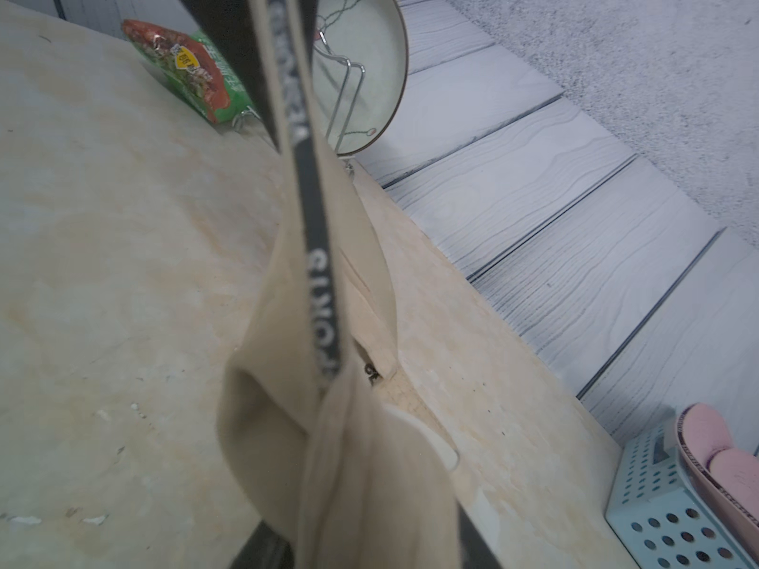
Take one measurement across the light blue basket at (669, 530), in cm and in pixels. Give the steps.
Real size ~ 7.6 cm
Opposite edges: (624, 545), (702, 500)
Apparent size = sqrt((702 - 624)**2 + (545 - 500)**2) = 90 px
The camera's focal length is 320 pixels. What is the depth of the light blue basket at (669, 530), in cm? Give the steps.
Distance from the camera = focal length * real size / apparent size = 320 * 7.6 / 90 = 27.0 cm
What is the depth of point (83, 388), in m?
0.152
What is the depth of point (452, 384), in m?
0.306
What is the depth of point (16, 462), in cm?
12.6
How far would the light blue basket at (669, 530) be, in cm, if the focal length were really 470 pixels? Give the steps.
Distance from the camera = focal length * real size / apparent size = 470 * 7.6 / 90 = 39.7 cm
